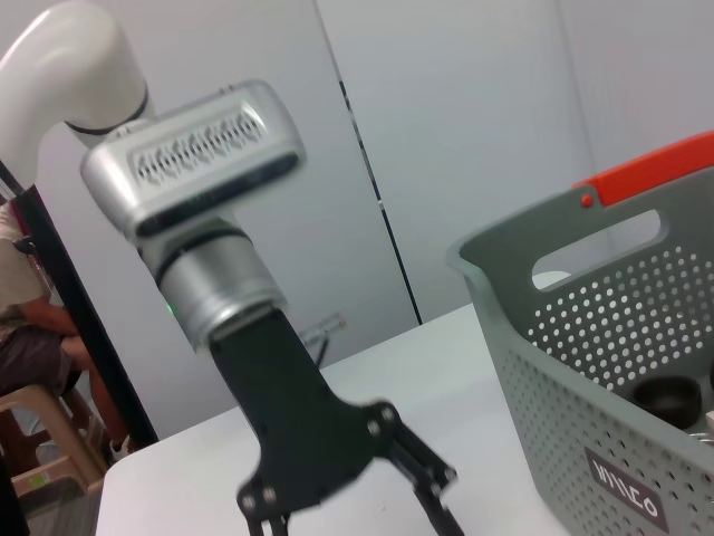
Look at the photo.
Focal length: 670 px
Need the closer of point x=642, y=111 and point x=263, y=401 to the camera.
point x=263, y=401
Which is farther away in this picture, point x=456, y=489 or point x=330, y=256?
point x=330, y=256
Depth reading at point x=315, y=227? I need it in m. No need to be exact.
0.87
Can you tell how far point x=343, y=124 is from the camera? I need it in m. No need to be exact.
0.84
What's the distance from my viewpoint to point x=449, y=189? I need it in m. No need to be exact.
0.88
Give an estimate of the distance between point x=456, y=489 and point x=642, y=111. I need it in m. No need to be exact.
0.44
